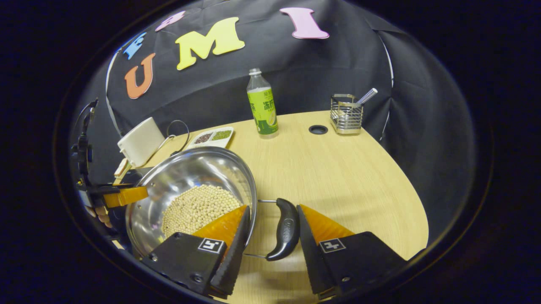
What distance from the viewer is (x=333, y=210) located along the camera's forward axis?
17.5 centimetres

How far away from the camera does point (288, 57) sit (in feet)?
1.405

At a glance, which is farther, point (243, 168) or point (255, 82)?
point (255, 82)

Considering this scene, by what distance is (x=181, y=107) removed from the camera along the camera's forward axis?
556mm

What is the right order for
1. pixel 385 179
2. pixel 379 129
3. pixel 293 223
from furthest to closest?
pixel 379 129, pixel 385 179, pixel 293 223

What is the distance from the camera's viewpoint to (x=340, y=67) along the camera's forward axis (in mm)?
428

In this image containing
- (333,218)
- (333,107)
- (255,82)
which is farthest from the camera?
(333,107)

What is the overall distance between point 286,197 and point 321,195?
0.057m

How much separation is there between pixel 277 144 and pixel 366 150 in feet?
0.738

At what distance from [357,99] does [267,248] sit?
1.427ft

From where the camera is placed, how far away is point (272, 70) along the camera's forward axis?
47.5 centimetres

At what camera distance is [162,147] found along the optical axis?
475 mm

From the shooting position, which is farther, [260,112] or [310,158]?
[260,112]

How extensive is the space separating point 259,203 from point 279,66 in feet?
1.917

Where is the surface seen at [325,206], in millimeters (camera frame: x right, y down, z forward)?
(83, 89, 184)

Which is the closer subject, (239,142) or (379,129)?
(239,142)

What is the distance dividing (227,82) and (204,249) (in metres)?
0.650

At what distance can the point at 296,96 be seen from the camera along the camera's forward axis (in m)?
0.556

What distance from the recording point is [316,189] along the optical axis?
0.214 meters

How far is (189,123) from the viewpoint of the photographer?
0.621 metres

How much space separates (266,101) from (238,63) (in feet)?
1.213

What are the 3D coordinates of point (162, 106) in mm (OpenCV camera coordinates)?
(-611, -316, 522)

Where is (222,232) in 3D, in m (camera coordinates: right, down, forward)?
(-0.039, 0.068, 0.085)
